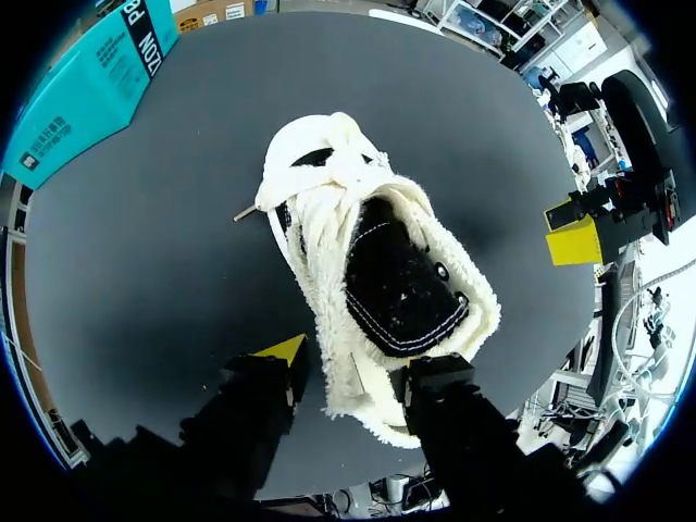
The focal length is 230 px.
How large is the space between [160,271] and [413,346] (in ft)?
0.640

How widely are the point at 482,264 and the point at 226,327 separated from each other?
0.244 metres

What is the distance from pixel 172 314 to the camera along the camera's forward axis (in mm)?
142

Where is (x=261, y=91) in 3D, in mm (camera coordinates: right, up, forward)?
(-94, 173, 184)

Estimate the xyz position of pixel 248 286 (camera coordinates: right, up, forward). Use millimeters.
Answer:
(-77, -23, 161)

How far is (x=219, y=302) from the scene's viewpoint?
0.505 ft

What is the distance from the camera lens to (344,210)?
9.3 cm

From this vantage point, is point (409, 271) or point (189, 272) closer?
point (409, 271)

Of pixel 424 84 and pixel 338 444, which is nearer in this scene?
pixel 338 444

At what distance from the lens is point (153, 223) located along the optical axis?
0.480ft

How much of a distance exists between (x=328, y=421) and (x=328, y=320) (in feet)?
0.464

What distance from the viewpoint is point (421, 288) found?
9.1 centimetres

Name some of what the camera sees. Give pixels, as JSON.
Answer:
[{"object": "shoe", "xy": [358, 358]}]

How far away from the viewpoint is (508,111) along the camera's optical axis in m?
0.282

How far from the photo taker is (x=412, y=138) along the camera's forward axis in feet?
0.699

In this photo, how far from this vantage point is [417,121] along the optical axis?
219mm

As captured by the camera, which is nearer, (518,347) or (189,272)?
(189,272)

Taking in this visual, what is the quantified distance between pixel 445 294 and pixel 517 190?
0.875 feet
